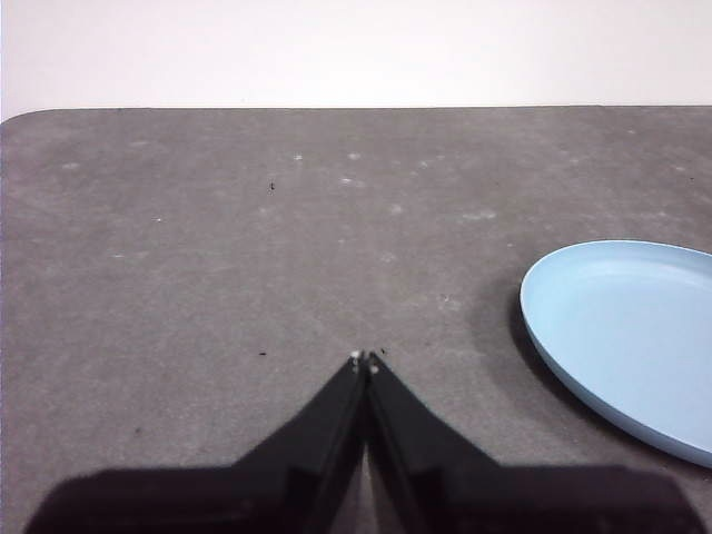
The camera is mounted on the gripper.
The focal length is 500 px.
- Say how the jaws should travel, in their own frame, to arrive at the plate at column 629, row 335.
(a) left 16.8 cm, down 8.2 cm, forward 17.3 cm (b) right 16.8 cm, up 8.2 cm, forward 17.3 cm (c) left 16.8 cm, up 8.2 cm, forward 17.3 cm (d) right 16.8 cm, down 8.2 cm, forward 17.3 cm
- (d)
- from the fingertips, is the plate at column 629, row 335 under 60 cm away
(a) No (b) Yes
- (b)
